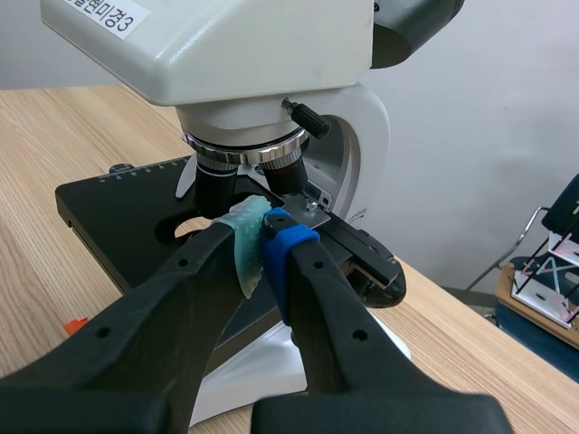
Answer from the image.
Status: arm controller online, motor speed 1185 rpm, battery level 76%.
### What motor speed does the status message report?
The reported motor speed is 1185 rpm.

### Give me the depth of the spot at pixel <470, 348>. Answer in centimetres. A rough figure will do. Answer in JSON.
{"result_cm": 43}

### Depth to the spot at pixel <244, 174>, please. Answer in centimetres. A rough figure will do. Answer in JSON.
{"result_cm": 26}

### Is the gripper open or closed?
Closed, or nearly so.

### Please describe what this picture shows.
A black robotic gripper with teal and blue material on its fingertips reaches toward a white microscope with a black stage, which stands on a light wooden table.

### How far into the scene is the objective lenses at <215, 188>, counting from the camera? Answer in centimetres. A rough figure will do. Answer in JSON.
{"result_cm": 19}

